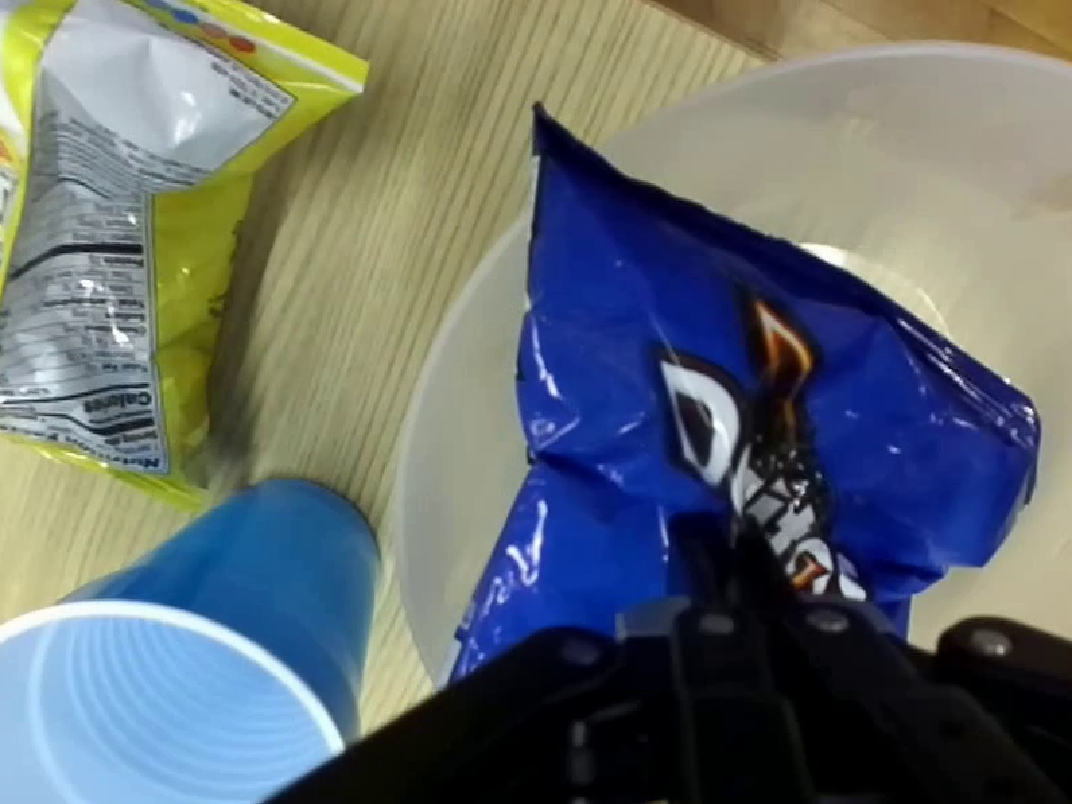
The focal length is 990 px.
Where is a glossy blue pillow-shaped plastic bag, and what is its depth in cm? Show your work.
Position in the image: (741, 388)
Edge pixels: (517, 396), (1034, 475)
Apparent size = √((1034 - 517)² + (475 - 396)²) = 523 px
Physical size ≈ 8.3 cm
Depth = focal length × physical size / apparent size = 990 × 8.3 / 523 = 15.7 cm
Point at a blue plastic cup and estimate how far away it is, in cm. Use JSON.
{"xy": [148, 702], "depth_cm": 28.0}
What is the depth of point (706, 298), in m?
0.153
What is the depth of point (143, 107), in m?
0.222
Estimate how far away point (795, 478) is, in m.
0.154
